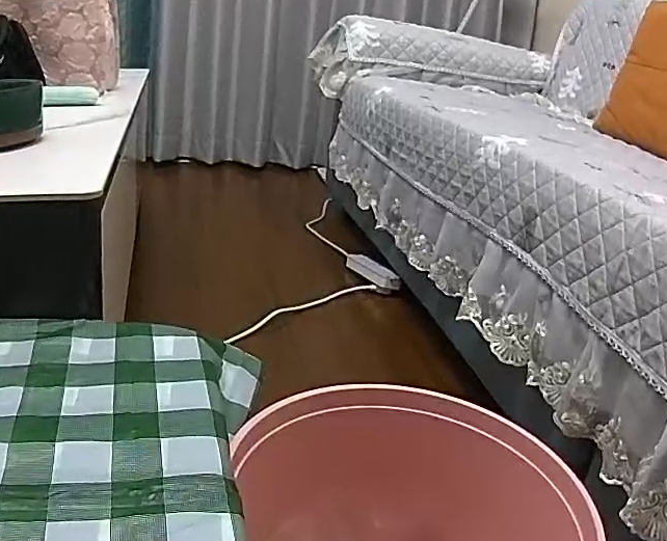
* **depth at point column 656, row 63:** 1.30 m
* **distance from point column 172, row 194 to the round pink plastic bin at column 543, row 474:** 1.66 m
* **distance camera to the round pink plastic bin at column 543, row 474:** 0.43 m
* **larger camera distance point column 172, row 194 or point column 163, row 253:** Point column 172, row 194
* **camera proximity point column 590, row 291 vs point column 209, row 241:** Point column 590, row 291
